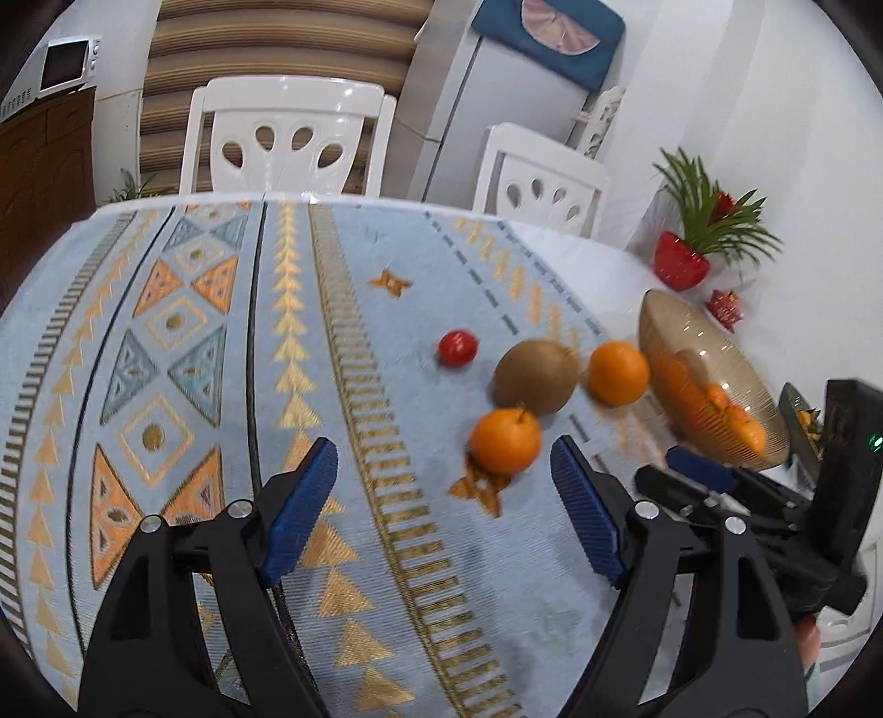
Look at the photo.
**Question:** With the gripper camera view in mind, would the cherry tomato at <458, 347> be wider than 4.2 cm? (Y/N)
**Answer:** N

**Question:** Picture-wise, does getting the red potted plant to the orange at <507, 437> require moving it down or up?
**Answer:** down

**Question:** Does sliding the red potted plant across to the orange at <507, 437> bring it closer to the camera or take it farther from the camera?
**Answer:** closer

